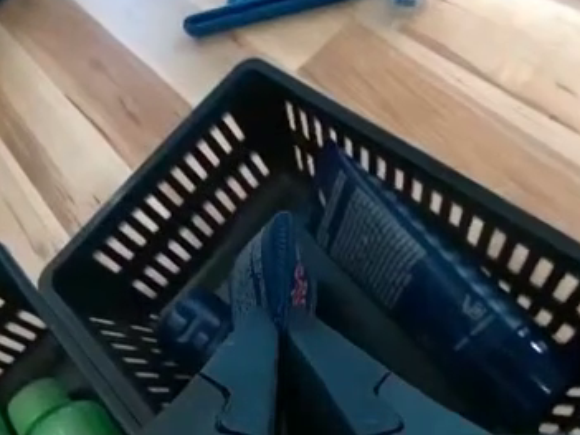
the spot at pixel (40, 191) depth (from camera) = 10.5 inches
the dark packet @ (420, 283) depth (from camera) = 6.5 inches
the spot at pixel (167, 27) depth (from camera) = 11.5 inches
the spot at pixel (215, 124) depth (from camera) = 7.7 inches
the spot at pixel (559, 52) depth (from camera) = 8.9 inches
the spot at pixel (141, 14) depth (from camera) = 11.9 inches
